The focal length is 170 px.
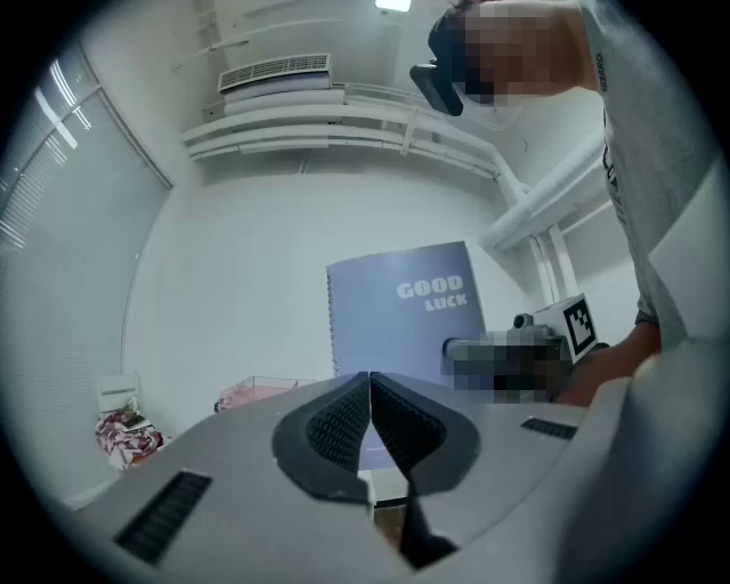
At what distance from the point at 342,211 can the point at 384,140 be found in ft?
2.330

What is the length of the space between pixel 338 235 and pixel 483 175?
1.511 meters

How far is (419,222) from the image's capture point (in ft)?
4.222

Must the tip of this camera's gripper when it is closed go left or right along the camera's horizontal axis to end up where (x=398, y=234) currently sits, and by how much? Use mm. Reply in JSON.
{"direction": "right", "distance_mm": 234}

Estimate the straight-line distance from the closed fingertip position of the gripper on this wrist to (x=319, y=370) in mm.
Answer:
951

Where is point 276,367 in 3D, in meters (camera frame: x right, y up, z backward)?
(-0.521, -0.465, -0.888)

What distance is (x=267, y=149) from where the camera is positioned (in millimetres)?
1187

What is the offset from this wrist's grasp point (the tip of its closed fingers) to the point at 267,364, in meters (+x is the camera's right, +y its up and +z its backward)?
(-0.586, -0.394, -0.774)

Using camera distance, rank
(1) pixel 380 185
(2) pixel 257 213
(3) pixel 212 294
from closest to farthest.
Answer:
(3) pixel 212 294 < (2) pixel 257 213 < (1) pixel 380 185

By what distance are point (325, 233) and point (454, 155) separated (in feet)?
4.309

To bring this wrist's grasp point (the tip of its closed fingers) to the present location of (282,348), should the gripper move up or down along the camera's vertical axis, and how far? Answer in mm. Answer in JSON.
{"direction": "down", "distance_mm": 301}

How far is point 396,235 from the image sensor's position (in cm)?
122.8

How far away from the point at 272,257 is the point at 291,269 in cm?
17.7

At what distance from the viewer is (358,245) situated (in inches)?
46.07

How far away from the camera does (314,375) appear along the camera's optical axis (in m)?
0.913

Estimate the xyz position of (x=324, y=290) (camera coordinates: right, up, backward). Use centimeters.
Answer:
(-25.8, -1.2, -105.5)

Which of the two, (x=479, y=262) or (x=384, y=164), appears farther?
(x=384, y=164)

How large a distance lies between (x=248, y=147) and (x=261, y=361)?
1.684 m

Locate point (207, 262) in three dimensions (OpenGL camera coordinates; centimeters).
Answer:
(-117.4, 18.9, -100.0)

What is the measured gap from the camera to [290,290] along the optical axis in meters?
1.030

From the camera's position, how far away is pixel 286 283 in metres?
1.040

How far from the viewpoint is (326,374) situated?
0.917 m

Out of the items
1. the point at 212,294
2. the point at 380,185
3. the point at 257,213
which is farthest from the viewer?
the point at 380,185

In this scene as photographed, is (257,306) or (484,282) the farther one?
(484,282)

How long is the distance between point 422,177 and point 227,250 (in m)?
1.805

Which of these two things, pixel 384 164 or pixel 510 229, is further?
pixel 384 164

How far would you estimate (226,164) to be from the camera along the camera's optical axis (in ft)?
4.354
